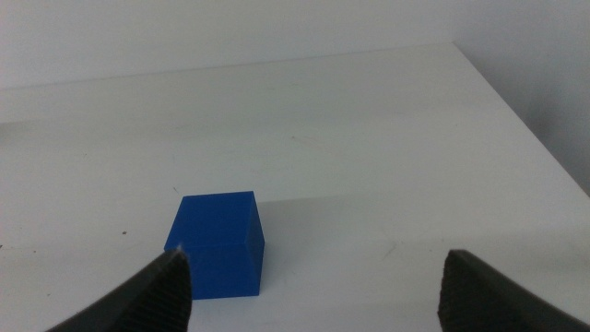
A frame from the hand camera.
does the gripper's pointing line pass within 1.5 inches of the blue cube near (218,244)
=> Nope.
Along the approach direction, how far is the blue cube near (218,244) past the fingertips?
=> 116 millimetres.
